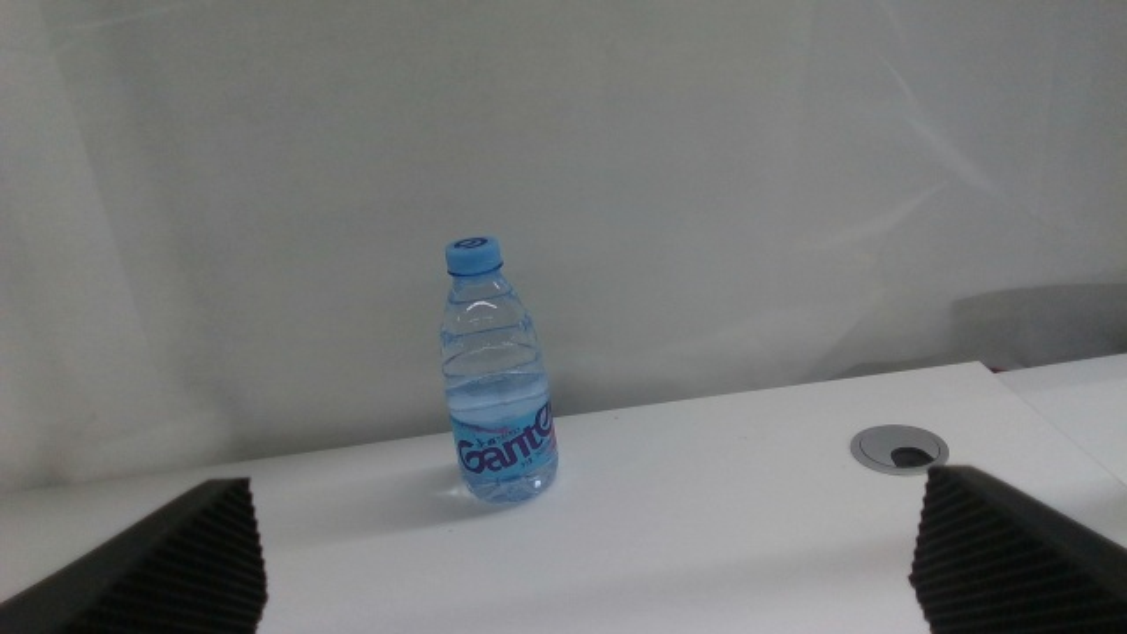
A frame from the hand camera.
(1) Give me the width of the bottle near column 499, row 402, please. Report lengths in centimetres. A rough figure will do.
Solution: ~6 centimeters.
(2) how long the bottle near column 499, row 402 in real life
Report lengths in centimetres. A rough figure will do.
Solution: ~17 centimeters.
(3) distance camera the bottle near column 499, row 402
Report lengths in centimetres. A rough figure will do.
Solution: ~48 centimeters.
